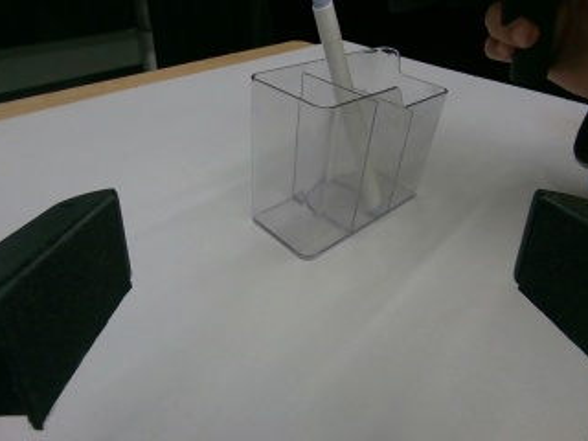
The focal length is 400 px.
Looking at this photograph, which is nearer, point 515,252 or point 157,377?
point 157,377

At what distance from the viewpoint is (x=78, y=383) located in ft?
0.603

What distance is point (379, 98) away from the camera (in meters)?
0.219

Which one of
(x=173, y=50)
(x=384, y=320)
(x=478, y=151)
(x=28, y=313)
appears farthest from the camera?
(x=173, y=50)

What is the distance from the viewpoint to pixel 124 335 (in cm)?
20.6

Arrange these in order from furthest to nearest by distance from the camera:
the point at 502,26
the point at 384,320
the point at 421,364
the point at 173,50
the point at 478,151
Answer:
the point at 173,50, the point at 478,151, the point at 502,26, the point at 384,320, the point at 421,364

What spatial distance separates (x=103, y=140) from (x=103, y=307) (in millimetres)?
342

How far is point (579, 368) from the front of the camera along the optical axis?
0.666 feet

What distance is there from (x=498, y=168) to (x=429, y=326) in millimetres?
219

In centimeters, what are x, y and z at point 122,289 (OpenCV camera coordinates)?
(-3.4, 1.4, 8.0)

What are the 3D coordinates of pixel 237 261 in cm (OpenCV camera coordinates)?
(-3.6, 2.6, 25.4)

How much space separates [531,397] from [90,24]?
1.931m

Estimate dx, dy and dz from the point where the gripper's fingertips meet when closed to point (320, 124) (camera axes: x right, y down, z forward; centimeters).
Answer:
(0.4, -5.1, 9.0)

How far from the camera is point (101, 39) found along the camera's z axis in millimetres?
1659

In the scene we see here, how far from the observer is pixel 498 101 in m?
0.512

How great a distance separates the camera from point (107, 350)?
0.199 meters

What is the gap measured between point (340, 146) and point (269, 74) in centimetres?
6.4

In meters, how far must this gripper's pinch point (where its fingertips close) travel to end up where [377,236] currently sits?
0.179

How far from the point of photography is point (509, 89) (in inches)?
21.79

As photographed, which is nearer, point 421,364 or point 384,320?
point 421,364

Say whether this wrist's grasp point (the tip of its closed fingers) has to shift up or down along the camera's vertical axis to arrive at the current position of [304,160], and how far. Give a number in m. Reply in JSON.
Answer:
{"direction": "up", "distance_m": 0.035}

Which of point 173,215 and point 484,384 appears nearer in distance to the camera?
point 484,384

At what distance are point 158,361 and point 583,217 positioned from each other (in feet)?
0.606

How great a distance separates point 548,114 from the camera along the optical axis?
485mm

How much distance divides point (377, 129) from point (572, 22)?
157 millimetres

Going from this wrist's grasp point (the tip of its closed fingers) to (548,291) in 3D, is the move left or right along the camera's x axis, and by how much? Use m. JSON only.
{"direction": "right", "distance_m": 0.042}

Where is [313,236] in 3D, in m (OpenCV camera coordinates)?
(0.012, 0.010, 0.247)
